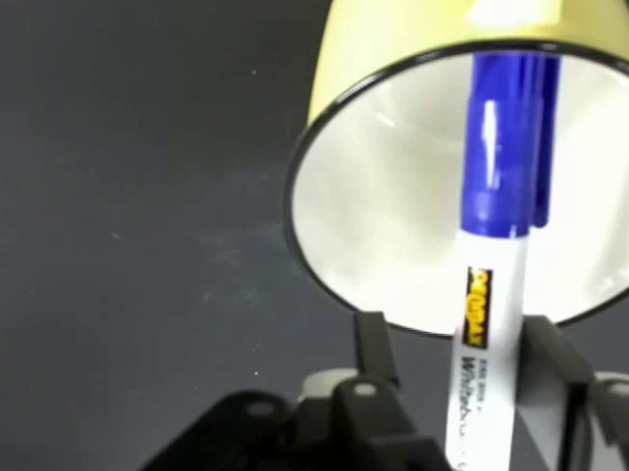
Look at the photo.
### Need depth of the yellow mug at 382,24 from the camera. Reply in plain English.
Approximately 6.3 inches.

### Tell me the distance from the viewpoint to the spot at 479,66. Reply in plain English.
Roughly 6.0 inches from the viewpoint.

### Looking at this photo, what's the depth of the spot at 134,450? Reply in plain English.
It's roughly 18.6 inches from the lens.

### Tell me the distance from the viewpoint to the blue marker at 505,148. Reply in plain English.
Its depth is about 6.0 inches.

### Depth-wise, the spot at 85,176 or the spot at 134,415: which comes first? Reply in plain English.
The spot at 85,176 is closest.

### Camera-to-spot at 10,349 range? Reply in plain English.
Roughly 15.6 inches.

### Which is more close to camera, the spot at 231,291 or the spot at 250,199? Reply in plain English.
The spot at 250,199 is the nearer one.

